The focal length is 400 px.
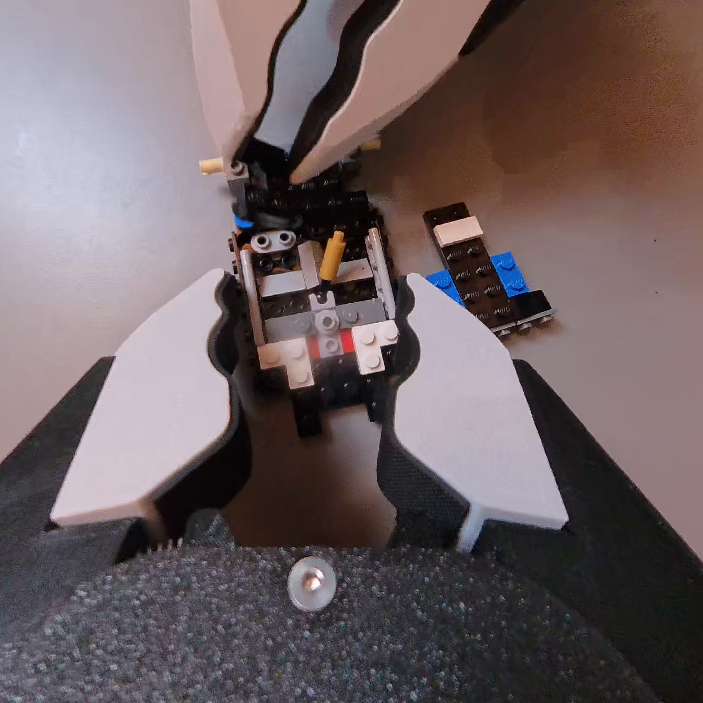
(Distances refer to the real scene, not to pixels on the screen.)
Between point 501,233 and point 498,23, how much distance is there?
2.91 inches

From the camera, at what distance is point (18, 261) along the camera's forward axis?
0.419 ft

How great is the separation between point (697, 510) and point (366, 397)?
4.99 inches

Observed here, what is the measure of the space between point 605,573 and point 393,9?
11.3 cm

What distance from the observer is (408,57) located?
0.093 metres

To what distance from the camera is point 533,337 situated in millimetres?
156

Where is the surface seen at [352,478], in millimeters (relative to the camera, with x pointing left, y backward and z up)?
(1, -144, -42)

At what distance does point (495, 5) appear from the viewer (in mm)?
90

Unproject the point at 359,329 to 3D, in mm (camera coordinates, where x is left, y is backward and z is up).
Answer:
(-2, -135, 9)

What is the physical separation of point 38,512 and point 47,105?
0.495 ft

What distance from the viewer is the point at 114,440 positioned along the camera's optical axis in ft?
0.227

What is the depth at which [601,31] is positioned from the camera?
16.5 centimetres

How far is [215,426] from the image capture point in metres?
0.073

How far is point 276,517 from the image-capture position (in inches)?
5.49

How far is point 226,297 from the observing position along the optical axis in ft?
0.377

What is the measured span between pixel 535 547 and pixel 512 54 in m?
0.184

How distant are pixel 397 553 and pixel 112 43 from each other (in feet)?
0.627

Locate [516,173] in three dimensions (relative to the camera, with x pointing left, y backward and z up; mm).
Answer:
(-64, -157, 72)
